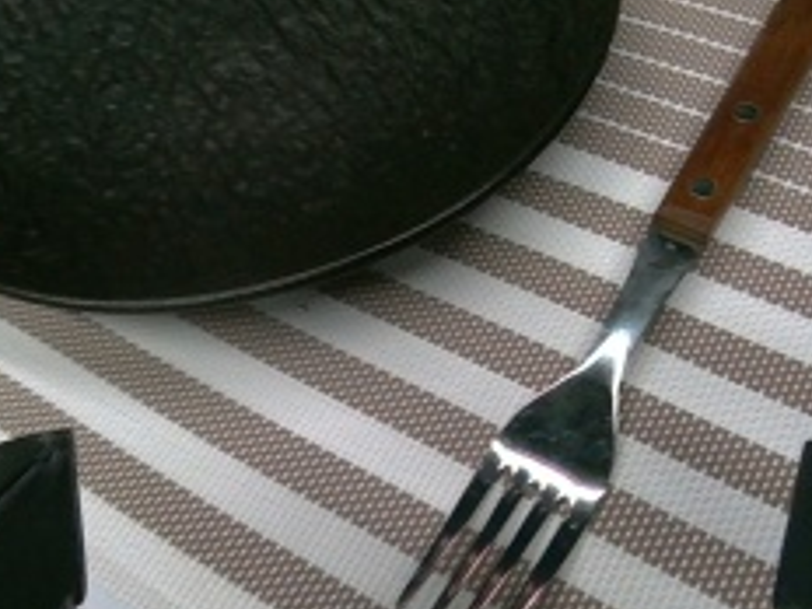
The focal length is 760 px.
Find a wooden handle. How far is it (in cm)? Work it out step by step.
Location: (799, 29)
Edge pixels: (725, 91), (776, 121)
Apparent span = sqrt((776 - 725)**2 + (121 - 91)**2) = 59 px
Actual span ~ 1.4 cm
Depth = focal length * actual span / apparent span = 760 * 1.4 / 59 = 18.0 cm
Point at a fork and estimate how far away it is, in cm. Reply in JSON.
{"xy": [540, 484], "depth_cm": 15.4}
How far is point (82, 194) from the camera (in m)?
0.191
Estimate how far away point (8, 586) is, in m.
0.072
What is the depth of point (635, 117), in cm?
19.6
